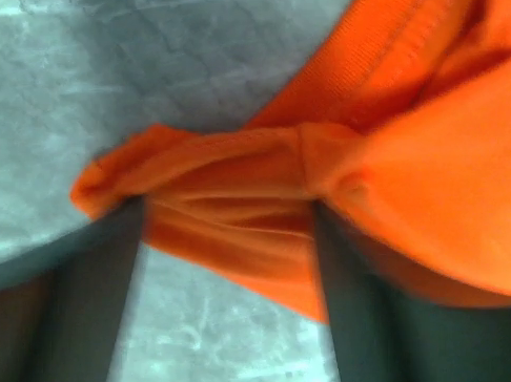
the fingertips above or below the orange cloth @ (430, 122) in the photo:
Below.
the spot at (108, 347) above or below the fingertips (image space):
Below.
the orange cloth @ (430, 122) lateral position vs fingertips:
Right 6.7 centimetres.
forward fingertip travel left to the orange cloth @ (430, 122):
1.4 centimetres.
